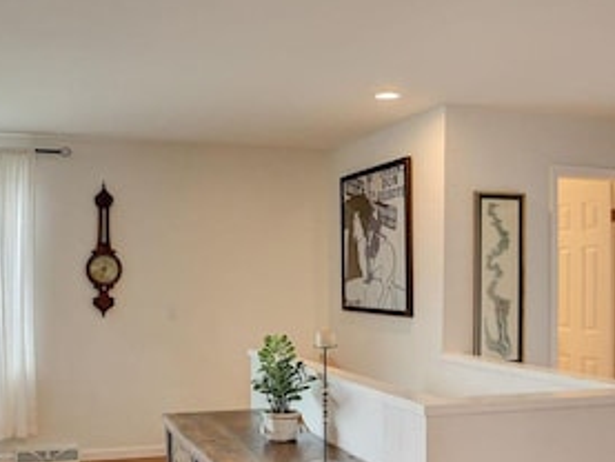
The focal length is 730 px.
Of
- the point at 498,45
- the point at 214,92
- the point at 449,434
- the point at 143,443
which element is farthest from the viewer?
the point at 143,443

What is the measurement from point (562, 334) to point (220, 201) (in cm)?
269

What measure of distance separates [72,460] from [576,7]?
14.0 feet

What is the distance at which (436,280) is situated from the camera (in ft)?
14.6

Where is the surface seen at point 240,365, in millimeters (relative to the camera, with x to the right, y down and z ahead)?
(-537, 1066, 5678)

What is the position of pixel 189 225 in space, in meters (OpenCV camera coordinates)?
(-0.93, -0.04, 5.63)

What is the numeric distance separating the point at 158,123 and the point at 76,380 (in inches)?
78.6

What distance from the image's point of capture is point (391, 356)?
492 cm

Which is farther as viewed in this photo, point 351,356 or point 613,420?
point 351,356

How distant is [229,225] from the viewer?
226 inches

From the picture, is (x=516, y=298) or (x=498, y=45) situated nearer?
(x=498, y=45)

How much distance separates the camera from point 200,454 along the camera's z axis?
9.91 feet

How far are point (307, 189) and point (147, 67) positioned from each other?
2.59 meters

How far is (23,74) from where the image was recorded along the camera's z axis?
12.0 ft

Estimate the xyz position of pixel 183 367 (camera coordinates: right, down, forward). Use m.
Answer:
(-0.97, 1.06, 5.53)

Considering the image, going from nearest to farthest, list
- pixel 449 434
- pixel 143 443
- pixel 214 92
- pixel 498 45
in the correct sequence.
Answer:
pixel 449 434, pixel 498 45, pixel 214 92, pixel 143 443

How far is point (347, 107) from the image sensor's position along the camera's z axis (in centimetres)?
452

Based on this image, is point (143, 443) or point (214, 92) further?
point (143, 443)

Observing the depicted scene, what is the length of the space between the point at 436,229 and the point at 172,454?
202 cm

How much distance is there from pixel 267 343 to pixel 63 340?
2.43 metres

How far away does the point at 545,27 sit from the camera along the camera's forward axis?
3173 millimetres

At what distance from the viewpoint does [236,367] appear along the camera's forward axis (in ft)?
18.6

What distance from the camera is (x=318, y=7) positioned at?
2879mm
